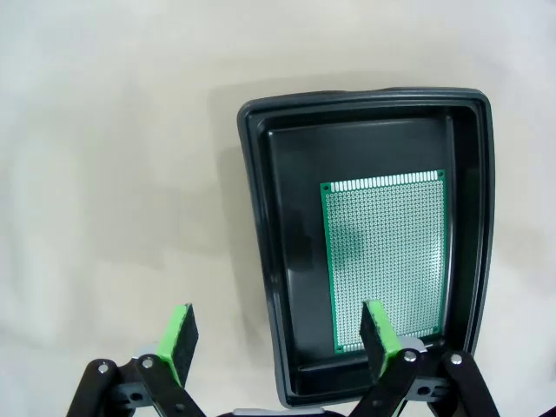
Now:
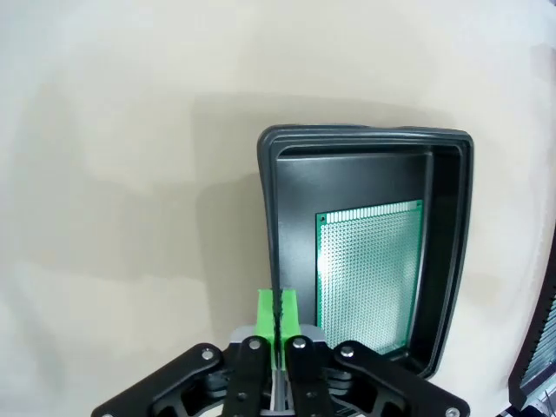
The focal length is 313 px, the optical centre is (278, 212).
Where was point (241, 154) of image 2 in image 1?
[219, 94]
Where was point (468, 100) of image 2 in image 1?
[466, 24]
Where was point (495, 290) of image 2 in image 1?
[538, 248]
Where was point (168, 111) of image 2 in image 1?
[153, 67]
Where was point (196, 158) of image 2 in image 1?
[179, 103]
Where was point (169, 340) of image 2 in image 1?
[167, 282]
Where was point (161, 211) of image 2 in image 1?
[152, 153]
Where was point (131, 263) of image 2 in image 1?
[130, 204]
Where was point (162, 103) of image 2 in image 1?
[148, 61]
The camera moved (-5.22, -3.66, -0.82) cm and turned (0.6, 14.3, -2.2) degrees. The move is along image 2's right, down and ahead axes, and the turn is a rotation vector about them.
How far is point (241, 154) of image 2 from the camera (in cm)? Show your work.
Match in image 1: (219, 94)
Lens distortion: too large to triangulate
Depth ≈ 16.3 cm
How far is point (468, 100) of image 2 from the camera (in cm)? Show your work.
Match in image 1: (466, 24)
Lens distortion: too large to triangulate
Depth ≈ 19.0 cm
